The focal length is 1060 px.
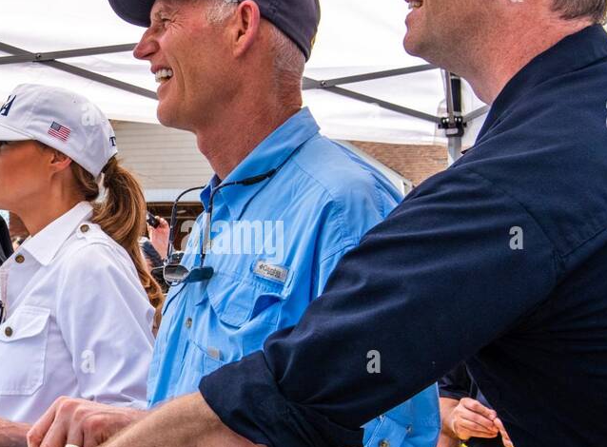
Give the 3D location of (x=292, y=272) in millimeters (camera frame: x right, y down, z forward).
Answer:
(-22, 95, 2052)

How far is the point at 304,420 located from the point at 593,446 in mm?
399

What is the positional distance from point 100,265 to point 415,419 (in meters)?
1.02

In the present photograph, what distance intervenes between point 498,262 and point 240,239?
0.99 meters

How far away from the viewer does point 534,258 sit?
132 cm

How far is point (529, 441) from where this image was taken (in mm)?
1500

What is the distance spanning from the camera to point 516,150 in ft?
4.56

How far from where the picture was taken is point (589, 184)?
4.44 ft

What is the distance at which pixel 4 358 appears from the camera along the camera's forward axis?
102 inches

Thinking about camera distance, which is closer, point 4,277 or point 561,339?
point 561,339

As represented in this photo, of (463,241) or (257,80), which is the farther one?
(257,80)

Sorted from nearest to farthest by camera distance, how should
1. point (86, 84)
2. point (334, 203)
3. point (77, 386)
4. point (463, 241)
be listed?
point (463, 241) → point (334, 203) → point (77, 386) → point (86, 84)

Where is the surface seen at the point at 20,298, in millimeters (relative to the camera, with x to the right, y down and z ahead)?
(-729, 192, 2673)

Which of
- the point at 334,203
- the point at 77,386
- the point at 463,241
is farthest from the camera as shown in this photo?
the point at 77,386

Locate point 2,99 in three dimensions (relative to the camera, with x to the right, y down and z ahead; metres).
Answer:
(-1.70, -0.70, 5.91)

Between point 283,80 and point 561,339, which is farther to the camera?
point 283,80

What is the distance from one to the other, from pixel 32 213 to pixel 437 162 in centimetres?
1957

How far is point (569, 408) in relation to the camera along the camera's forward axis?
142 centimetres

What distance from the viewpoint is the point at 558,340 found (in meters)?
1.39

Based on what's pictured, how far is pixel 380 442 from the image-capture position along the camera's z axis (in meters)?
1.96

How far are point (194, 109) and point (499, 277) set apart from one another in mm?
1248

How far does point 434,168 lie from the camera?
21.7m

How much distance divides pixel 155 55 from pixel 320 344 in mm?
1342
